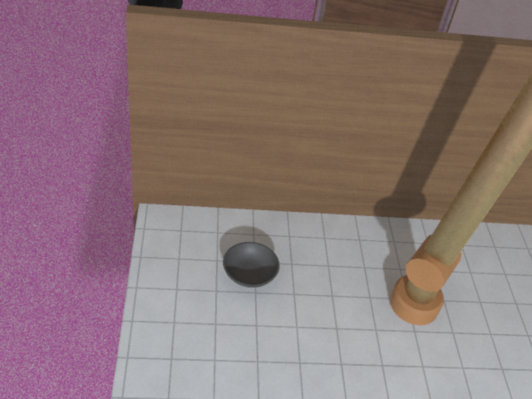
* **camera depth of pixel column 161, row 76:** 925 mm.
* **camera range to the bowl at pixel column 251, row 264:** 1029 mm.
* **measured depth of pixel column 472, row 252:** 1110 mm.
